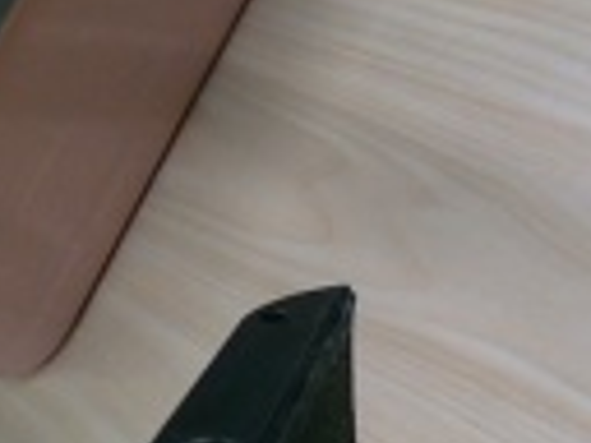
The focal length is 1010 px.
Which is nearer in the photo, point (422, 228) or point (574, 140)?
point (574, 140)

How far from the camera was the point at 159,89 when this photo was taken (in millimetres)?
354

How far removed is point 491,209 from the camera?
263 millimetres

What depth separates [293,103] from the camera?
334mm

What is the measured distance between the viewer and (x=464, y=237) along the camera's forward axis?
0.874 feet

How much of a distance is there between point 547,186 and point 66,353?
18.8 cm

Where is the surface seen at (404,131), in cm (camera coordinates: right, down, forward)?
(3.3, -2.6, 29.6)

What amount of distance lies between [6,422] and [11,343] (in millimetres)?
41

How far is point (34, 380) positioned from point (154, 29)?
0.129m

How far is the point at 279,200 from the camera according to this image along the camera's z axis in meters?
0.322

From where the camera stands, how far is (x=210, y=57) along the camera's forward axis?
1.200ft

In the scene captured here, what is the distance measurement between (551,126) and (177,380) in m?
0.142

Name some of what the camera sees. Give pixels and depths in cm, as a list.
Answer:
- pink bin (16, 34): 31.5 cm

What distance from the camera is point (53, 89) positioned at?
12.94 inches

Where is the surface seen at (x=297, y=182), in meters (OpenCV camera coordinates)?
(0.002, -0.012, 0.319)

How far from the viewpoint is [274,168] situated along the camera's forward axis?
0.329 meters
